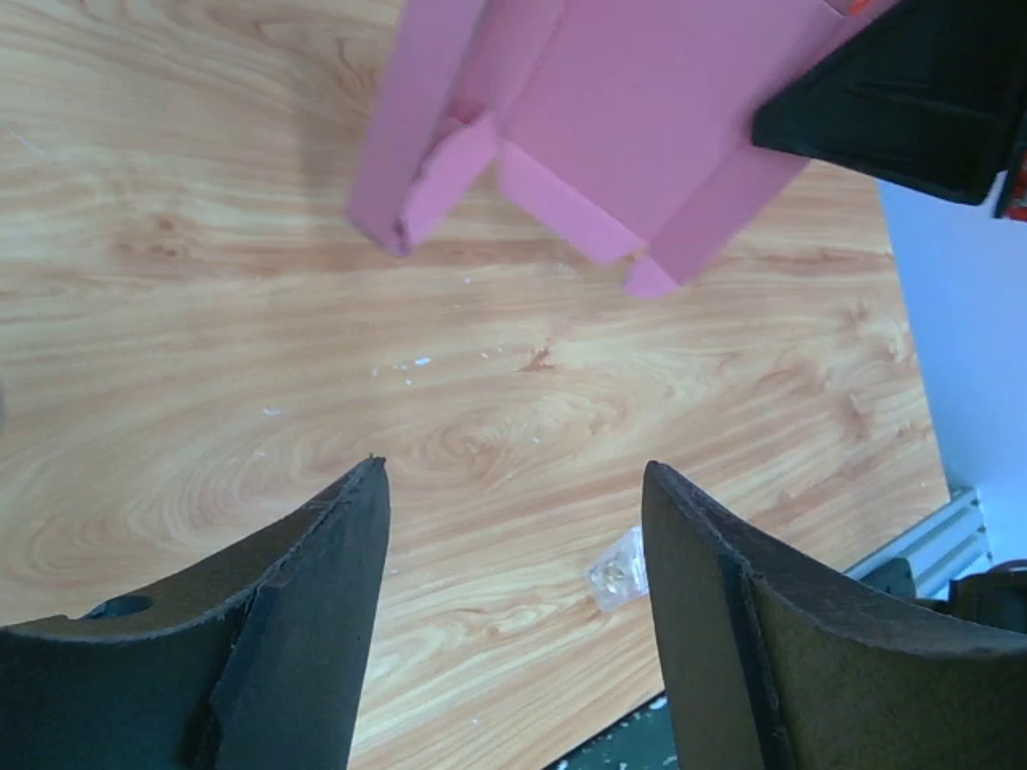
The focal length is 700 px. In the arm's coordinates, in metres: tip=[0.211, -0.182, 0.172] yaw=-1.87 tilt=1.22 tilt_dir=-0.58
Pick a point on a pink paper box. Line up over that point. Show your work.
Pink paper box: pixel (605, 92)
Spot straight below the gripper: (265, 510)
Offset right in the picture ≈ 0.065 m
Offset up in the picture ≈ 0.146 m
Picture right, in the arm's axes = (cos(yaw), sin(yaw)) = (cos(-1.87), sin(-1.87)) = (-0.295, -0.956)
Picture up, in the arm's axes = (-sin(yaw), cos(yaw)) = (0.956, -0.295)
Move = offset right * picture right + offset up * picture up = 0.065 * (-0.295, -0.956) + 0.146 * (0.956, -0.295) = (0.120, -0.105) m
New position = tip + move = (0.211, -0.182) + (0.120, -0.105) = (0.331, -0.287) m
Distance to move = sqrt(0.120^2 + (-0.105)^2) = 0.159 m
Lined up before the move (within 0.02 m)? 0.159 >= 0.02, so no
